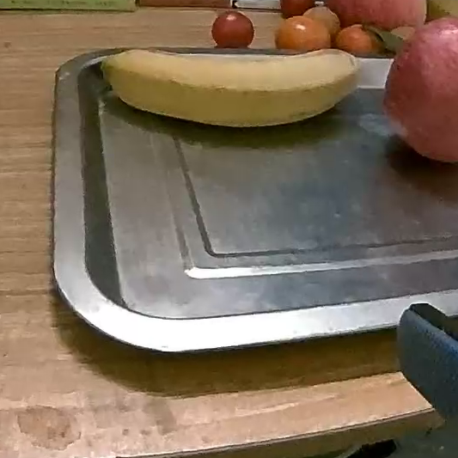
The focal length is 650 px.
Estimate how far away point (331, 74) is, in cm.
30.1
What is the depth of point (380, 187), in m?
0.27
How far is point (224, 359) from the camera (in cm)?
18.2
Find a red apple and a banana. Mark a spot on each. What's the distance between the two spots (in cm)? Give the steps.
Red apple: pixel (452, 80), depth ~ 25.4 cm
Banana: pixel (242, 92), depth ~ 28.3 cm
Gap in the image plane ~ 8.7 cm
Depth gap = 28.3 - 25.4 = 2.9 cm
Distance = sqrt(gap in the image plane**2 + depth gap**2) = sqrt(8.7**2 + 2.9**2) = 9.2 cm
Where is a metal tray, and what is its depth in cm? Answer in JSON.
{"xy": [190, 235], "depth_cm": 23.1}
